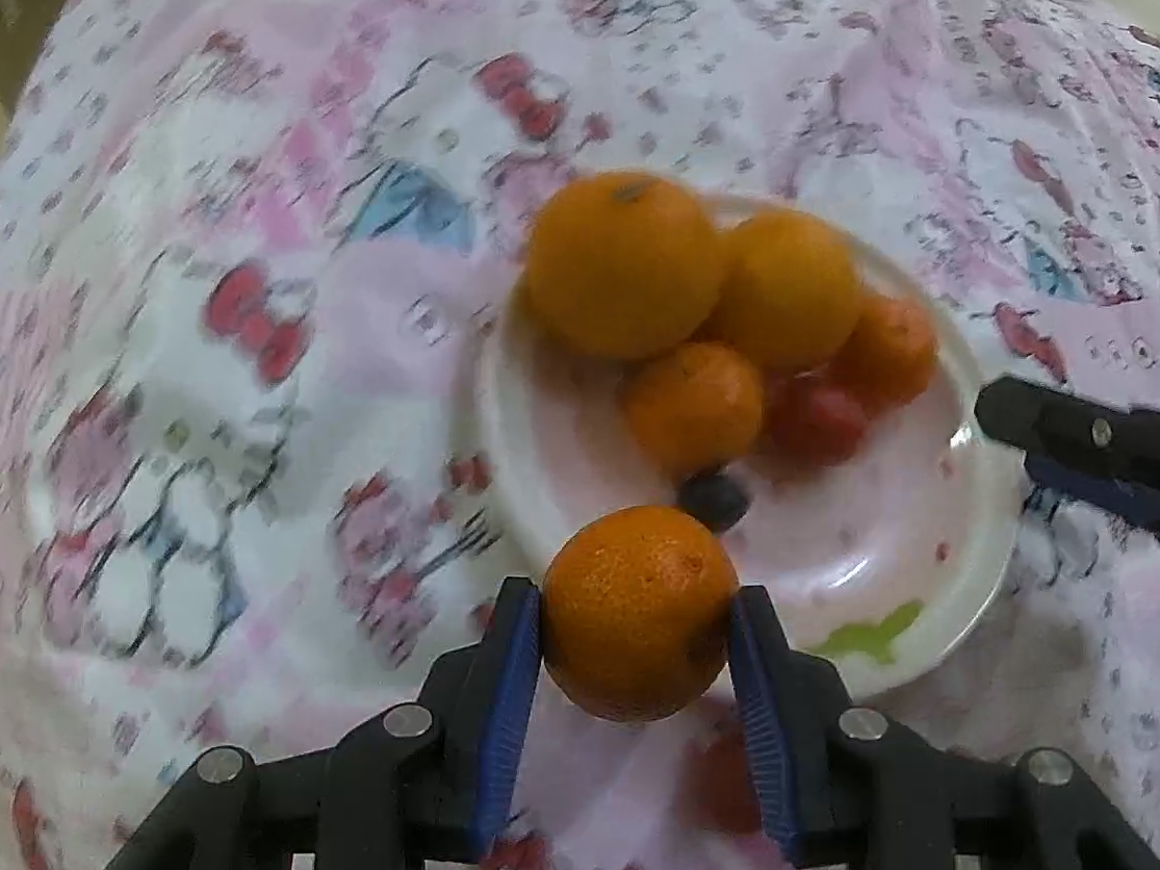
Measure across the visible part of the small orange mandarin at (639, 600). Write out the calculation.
Physical span ≈ 4.2 cm
Edges: (639, 506), (639, 722)
Span in pixels = 722 - 506 = 216 px
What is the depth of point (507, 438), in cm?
18.1
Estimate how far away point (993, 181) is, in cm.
31.6
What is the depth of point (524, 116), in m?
0.25
